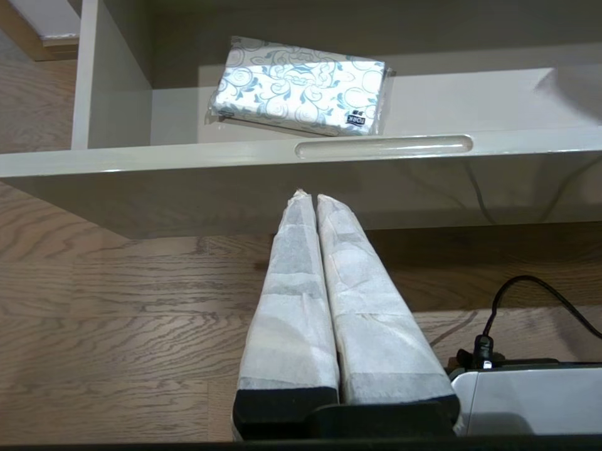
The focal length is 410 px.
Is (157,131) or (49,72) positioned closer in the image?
(157,131)

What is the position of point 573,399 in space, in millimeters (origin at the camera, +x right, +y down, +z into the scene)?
(379, 243, 579)

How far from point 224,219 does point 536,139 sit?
0.908 feet

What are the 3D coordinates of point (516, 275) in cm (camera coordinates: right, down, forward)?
(45.0, 10.6, 86.8)

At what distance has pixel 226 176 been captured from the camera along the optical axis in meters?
0.30

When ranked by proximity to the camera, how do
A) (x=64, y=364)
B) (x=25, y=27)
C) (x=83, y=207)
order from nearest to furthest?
1. (x=83, y=207)
2. (x=64, y=364)
3. (x=25, y=27)

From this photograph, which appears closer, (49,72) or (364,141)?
(364,141)

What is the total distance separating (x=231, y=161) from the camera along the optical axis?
28.5 cm

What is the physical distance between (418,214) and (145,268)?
25.39 inches

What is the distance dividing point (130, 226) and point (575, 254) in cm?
88.8

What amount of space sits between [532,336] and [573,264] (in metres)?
0.18

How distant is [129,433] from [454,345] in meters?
0.68

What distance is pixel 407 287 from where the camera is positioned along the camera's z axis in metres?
0.86

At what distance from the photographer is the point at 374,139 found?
29.1cm

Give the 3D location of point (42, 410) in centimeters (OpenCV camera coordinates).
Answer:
(-52.9, 38.0, 78.9)

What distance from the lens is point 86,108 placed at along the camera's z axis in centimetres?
34.9

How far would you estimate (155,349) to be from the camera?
82.4cm

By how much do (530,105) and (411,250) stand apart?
41.4 centimetres

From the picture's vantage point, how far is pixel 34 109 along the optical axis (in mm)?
952

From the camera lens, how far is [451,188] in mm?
351

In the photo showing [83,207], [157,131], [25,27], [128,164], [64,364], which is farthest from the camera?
[25,27]

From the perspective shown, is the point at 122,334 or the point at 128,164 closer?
the point at 128,164

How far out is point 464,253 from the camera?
880 mm
